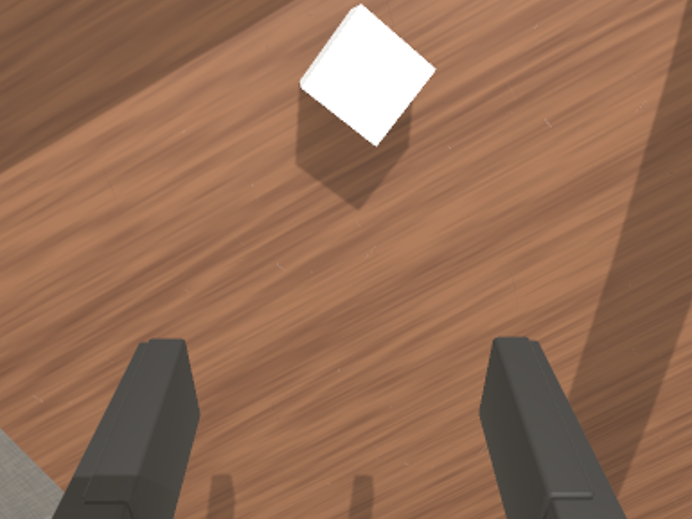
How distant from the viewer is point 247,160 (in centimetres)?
26.9

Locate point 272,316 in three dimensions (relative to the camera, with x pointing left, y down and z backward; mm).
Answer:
(39, 31, -300)

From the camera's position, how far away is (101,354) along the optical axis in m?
0.298

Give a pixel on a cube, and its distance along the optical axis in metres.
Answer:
(365, 74), 0.223 metres

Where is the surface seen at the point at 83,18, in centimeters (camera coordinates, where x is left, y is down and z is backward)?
(11.1, -10.2, -24.1)

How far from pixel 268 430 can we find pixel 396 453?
0.079 metres

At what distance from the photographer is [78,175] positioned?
26.4 cm

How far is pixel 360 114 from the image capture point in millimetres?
228

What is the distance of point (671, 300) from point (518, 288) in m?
0.092

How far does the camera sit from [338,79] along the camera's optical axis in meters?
0.223

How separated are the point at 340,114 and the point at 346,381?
0.157m

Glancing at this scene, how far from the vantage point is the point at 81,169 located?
0.263 metres

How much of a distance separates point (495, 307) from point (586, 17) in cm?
15.0

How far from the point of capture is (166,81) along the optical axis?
0.253 metres

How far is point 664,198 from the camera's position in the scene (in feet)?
0.972
